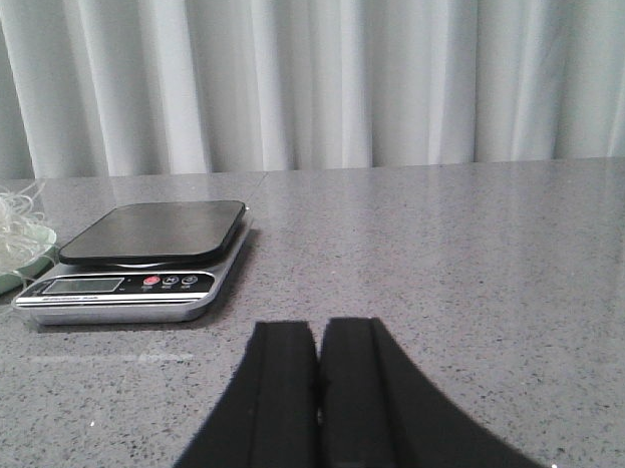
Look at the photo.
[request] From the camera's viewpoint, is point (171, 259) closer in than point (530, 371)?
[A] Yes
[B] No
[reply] B
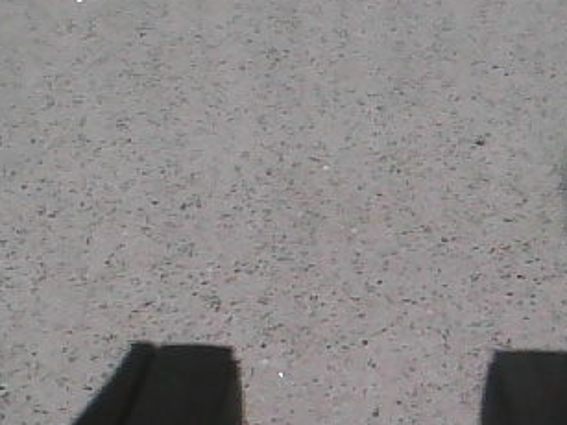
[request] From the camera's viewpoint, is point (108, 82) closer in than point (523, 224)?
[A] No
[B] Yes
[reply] A
